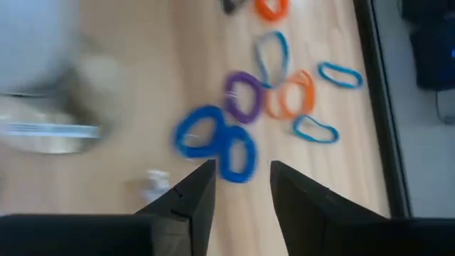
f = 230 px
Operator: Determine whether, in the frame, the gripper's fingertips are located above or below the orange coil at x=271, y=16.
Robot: The gripper's fingertips appear below the orange coil at x=271, y=16 in the frame.
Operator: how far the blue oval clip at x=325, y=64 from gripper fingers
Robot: Something like 0.251 m.
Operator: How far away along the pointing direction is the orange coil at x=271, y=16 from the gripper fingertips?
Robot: I'd say 0.205 m.
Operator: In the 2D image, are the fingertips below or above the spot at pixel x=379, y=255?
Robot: In the 2D image, the fingertips are above the spot at pixel x=379, y=255.
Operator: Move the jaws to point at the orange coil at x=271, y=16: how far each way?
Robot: Move the gripper 0.043 m to the right and 0.085 m up.
